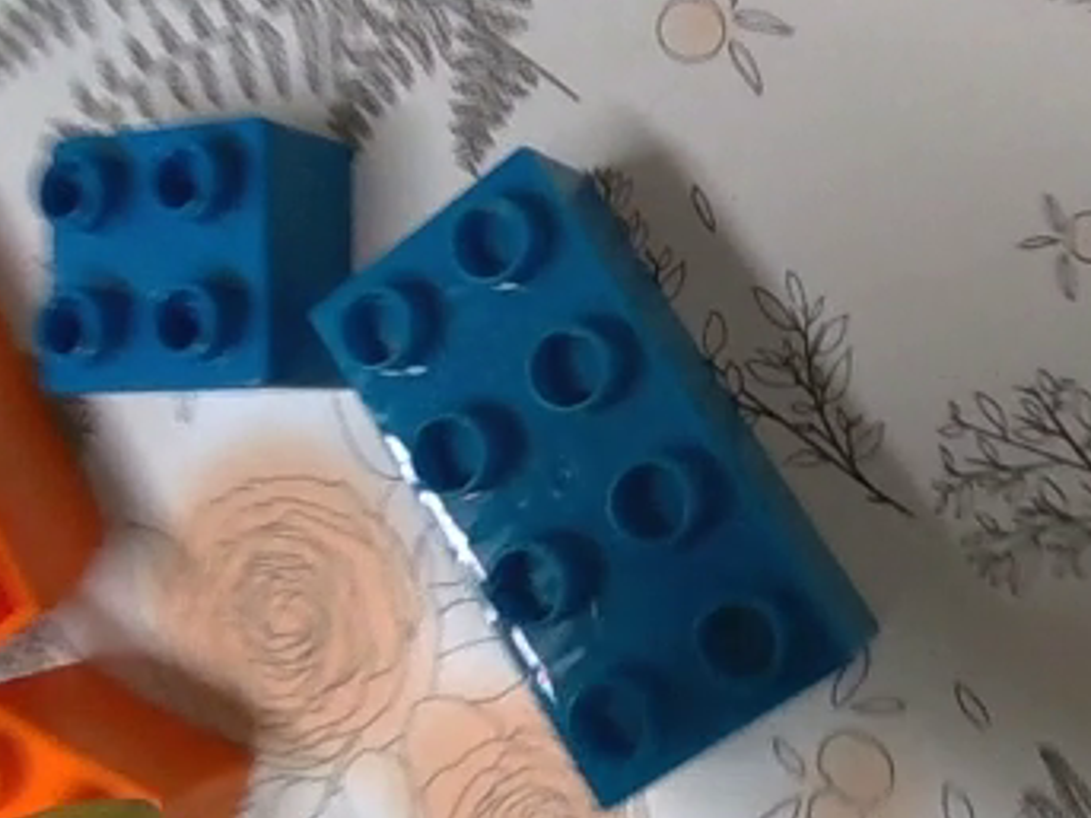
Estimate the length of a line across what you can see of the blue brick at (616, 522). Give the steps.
Actual span: about 6.2 cm
Opposite edges: (425, 226), (746, 723)
Span in pixels = sqrt((746 - 425)^2 + (723 - 226)^2) = 592 px
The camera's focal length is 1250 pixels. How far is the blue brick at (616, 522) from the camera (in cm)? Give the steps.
Distance from the camera = focal length * actual span / span in pixels = 1250 * 6.2 / 592 = 13.1 cm
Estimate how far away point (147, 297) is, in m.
0.146
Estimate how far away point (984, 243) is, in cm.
13.7
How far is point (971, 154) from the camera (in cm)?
13.8
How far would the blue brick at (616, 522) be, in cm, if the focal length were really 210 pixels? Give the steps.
Distance from the camera = focal length * actual span / span in pixels = 210 * 6.2 / 592 = 2.2 cm
